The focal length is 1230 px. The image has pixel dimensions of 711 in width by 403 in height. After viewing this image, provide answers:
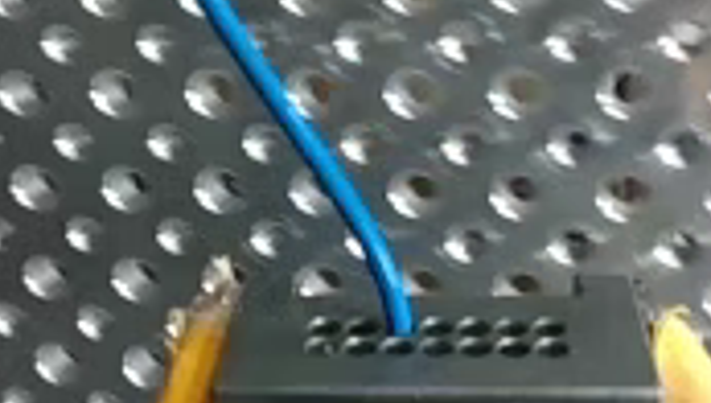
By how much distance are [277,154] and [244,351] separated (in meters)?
0.12

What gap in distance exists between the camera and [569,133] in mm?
229

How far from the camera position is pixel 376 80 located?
0.768 feet

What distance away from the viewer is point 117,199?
25.6 centimetres

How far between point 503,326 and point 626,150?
10.6 centimetres

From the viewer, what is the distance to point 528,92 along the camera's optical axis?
0.748 feet

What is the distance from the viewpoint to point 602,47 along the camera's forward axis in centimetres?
22.2

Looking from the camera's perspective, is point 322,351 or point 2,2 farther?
point 2,2

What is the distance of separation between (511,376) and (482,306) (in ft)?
0.04

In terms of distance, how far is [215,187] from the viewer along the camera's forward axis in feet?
0.82

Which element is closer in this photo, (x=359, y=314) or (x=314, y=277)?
(x=359, y=314)

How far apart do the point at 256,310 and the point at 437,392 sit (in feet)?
0.08

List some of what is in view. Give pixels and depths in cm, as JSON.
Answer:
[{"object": "black connector", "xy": [437, 363], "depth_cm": 12.3}]

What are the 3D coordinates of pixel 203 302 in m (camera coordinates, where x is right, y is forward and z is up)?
(-0.031, 0.257, -0.021)

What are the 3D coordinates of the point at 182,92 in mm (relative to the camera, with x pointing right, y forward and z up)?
(-34, 244, 21)

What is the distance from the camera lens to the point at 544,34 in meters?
0.22

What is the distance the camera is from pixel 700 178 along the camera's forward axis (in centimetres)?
22.5

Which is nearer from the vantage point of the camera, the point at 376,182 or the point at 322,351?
the point at 322,351
